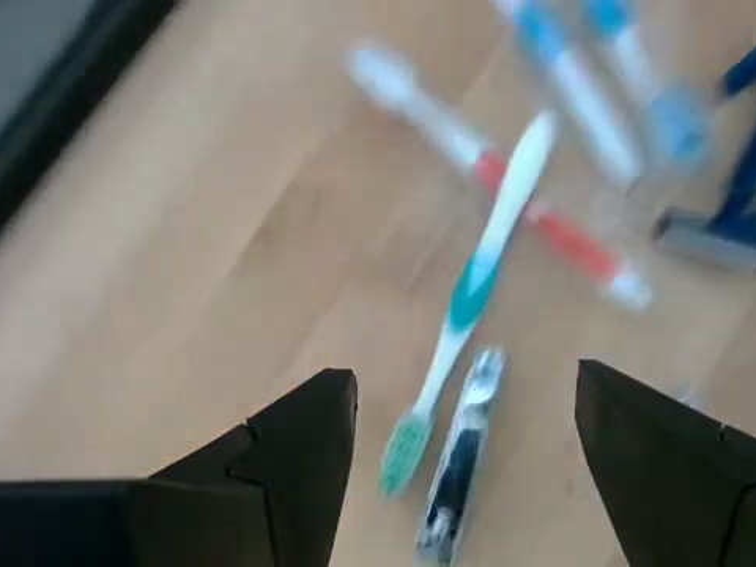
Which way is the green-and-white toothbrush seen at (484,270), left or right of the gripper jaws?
Right.
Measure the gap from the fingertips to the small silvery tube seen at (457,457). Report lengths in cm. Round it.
Approx. 9 centimeters.
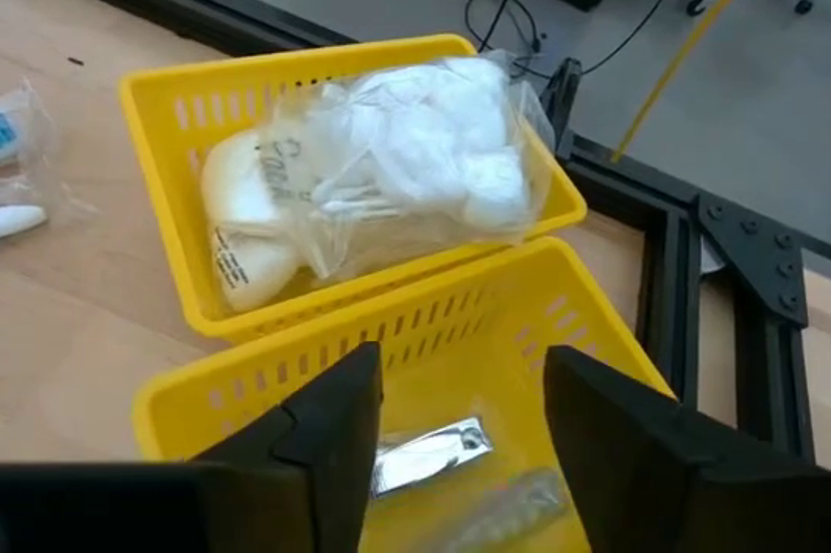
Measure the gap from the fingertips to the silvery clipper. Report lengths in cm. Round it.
Approx. 9 centimeters.
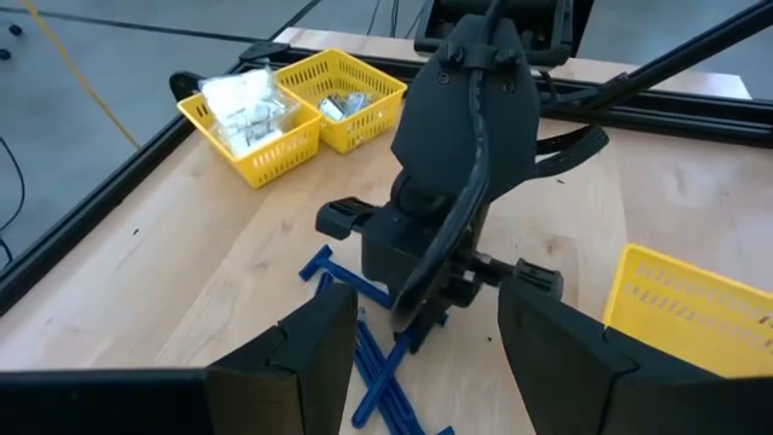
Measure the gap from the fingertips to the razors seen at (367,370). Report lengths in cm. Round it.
Approx. 21 centimeters.
